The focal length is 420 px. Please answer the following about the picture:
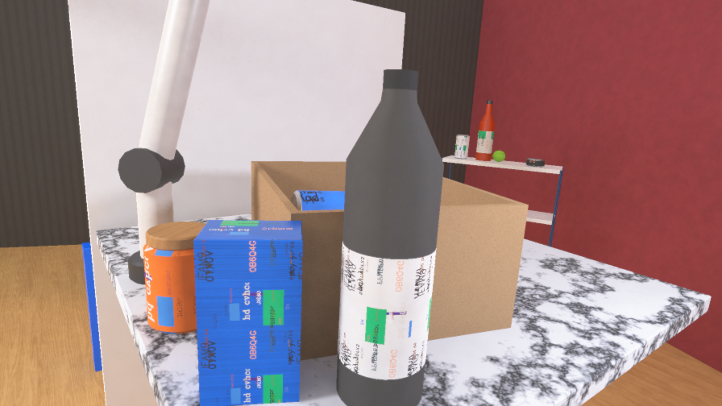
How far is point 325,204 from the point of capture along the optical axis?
57.9cm

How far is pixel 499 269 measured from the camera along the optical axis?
0.539 metres

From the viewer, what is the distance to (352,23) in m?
1.149

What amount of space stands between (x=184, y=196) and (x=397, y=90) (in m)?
0.770

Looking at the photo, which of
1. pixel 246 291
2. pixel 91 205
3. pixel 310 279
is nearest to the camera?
pixel 246 291

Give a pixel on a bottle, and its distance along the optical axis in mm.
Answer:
(388, 251), 356 mm

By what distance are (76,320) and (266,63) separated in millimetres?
2116

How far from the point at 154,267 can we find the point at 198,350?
0.513 ft

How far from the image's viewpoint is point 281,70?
1058 millimetres

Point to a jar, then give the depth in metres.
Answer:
(171, 276), 0.489 metres

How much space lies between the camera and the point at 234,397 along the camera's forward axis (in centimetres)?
39.4

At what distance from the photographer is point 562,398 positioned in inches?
17.06

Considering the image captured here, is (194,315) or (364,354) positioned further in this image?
(194,315)

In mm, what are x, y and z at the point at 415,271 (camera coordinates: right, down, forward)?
(47, 59, 365)

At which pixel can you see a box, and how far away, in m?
[248,311], 0.377 m

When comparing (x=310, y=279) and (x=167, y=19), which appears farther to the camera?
(x=167, y=19)

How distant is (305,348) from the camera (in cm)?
47.0

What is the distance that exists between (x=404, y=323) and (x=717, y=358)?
2.639m

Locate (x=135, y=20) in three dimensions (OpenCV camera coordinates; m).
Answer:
(-0.454, -0.368, 0.853)

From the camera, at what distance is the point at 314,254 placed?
44.9 cm
